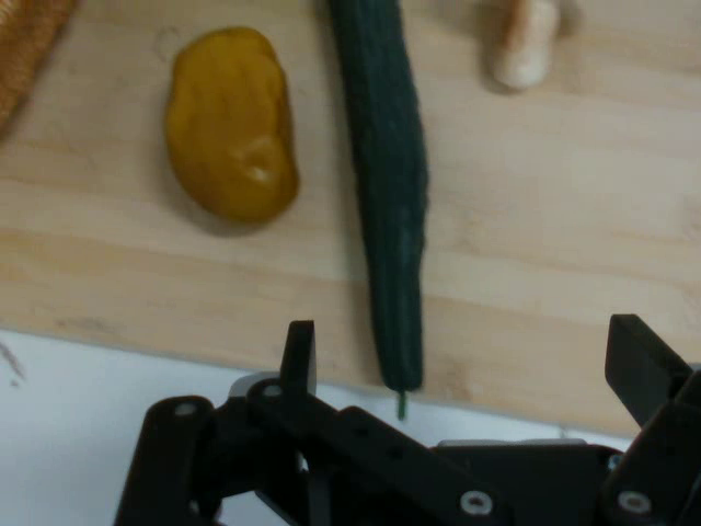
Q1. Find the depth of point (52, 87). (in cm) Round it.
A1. 34 centimeters.

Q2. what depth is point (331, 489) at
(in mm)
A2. 115 millimeters.

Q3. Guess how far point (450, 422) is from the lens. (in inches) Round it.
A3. 12 inches.

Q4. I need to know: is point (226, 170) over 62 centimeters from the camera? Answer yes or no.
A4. No.

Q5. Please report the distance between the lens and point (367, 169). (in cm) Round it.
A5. 29 centimeters.

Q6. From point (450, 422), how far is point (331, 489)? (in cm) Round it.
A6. 19 centimeters.

